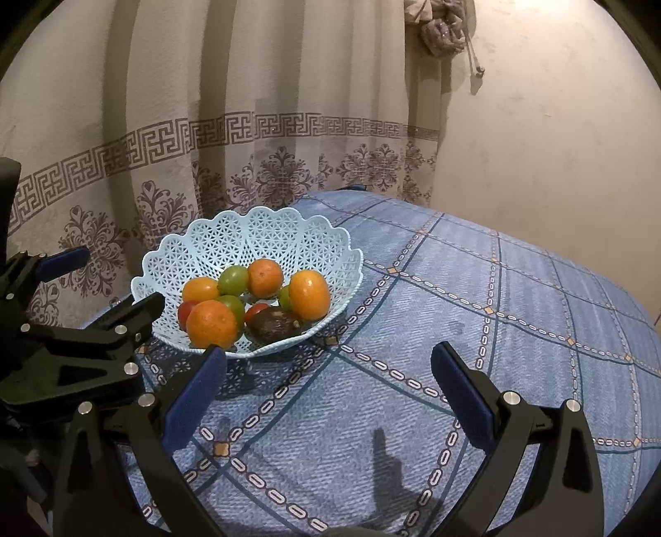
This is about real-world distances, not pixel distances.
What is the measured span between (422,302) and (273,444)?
0.199 m

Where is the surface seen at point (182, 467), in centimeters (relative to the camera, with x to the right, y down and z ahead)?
(-9.6, 12.8, 10.9)

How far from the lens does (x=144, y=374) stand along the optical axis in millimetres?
162

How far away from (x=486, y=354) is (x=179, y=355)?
11.03 inches

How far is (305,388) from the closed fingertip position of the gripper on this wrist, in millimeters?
68

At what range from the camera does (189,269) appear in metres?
0.258

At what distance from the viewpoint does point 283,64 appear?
352 millimetres

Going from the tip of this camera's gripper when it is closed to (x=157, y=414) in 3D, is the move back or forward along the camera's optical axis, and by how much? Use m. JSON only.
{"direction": "back", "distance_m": 0.073}

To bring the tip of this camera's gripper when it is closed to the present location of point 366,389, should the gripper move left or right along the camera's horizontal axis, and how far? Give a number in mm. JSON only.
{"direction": "right", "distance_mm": 27}

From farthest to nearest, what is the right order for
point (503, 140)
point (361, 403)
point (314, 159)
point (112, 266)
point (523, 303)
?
point (503, 140), point (314, 159), point (112, 266), point (523, 303), point (361, 403)

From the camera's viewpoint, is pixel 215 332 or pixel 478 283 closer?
pixel 215 332

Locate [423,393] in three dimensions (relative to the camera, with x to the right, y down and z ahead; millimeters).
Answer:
(73, 94, 171)

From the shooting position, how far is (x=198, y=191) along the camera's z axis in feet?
1.232

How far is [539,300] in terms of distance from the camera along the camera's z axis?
0.253 m

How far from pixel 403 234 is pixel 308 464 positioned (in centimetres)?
33.2

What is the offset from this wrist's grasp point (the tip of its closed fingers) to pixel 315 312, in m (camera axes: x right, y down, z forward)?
(-0.011, -0.006, 0.066)

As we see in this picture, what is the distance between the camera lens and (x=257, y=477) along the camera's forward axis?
0.115 m

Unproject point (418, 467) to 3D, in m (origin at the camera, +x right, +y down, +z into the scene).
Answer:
(0.059, 0.128, 0.122)

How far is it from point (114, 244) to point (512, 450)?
453 millimetres

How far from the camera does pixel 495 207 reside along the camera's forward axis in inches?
35.64

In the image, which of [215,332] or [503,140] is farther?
[503,140]

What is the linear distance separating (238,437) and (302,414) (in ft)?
0.158

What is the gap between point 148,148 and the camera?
0.218 meters

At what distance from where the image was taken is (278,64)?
1.142 ft

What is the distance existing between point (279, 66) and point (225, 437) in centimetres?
54.1

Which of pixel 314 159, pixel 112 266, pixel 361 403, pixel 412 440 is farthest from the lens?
pixel 314 159
